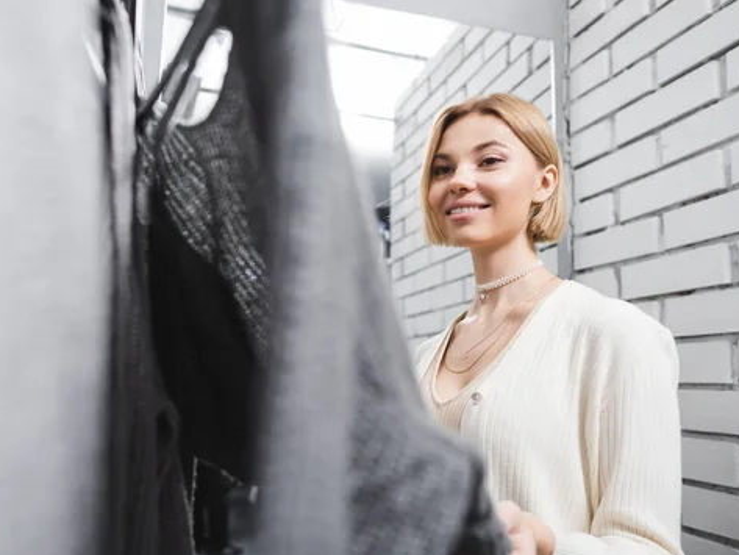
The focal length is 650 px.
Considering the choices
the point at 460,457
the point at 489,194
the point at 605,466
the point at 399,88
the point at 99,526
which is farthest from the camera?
the point at 399,88

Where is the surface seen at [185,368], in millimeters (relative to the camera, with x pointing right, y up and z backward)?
(-116, -57, -407)

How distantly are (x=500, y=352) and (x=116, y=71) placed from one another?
0.69 meters

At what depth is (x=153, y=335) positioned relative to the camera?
0.42m

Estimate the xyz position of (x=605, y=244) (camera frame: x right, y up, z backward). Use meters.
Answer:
(0.52, 0.07, -1.46)

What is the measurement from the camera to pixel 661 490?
727mm

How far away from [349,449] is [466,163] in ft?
2.85

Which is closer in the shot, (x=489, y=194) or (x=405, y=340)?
(x=405, y=340)

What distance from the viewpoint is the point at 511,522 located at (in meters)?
0.36

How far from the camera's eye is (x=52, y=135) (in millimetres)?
286

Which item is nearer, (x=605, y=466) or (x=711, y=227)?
(x=605, y=466)

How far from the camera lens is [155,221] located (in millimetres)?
391

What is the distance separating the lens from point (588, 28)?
1577 mm

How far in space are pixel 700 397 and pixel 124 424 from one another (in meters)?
1.13

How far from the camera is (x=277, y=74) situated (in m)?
0.23

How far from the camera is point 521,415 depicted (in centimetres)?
84

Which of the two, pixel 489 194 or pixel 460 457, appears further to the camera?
pixel 489 194

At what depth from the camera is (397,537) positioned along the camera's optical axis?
0.24 m

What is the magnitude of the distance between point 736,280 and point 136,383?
1081 mm

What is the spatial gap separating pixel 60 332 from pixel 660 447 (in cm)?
68

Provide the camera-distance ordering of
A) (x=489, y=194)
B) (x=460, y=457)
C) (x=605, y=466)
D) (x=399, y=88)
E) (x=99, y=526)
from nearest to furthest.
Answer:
(x=460, y=457), (x=99, y=526), (x=605, y=466), (x=489, y=194), (x=399, y=88)

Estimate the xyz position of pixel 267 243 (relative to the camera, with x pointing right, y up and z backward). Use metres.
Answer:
(-0.04, 0.01, -0.25)

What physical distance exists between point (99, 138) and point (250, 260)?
0.35 ft
